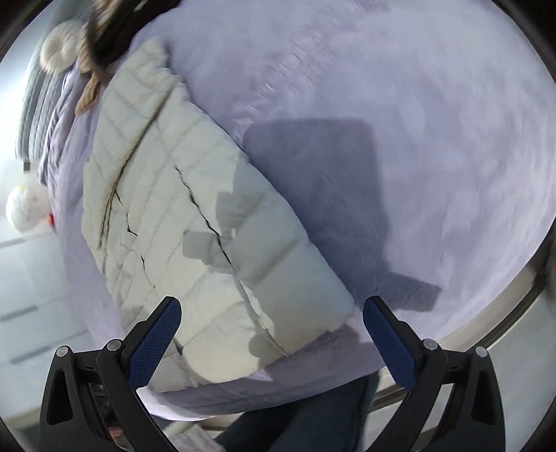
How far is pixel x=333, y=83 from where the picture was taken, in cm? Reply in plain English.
The camera sees pixel x=333, y=83 at a depth of 13.8cm.
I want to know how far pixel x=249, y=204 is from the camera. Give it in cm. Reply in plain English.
The z-distance from the camera to pixel x=249, y=204 is 15.4cm.
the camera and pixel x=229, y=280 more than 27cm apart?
No
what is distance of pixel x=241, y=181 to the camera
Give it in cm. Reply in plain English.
Pixel x=241, y=181 lies at roughly 16.0cm from the camera.
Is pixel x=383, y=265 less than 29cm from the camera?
Yes
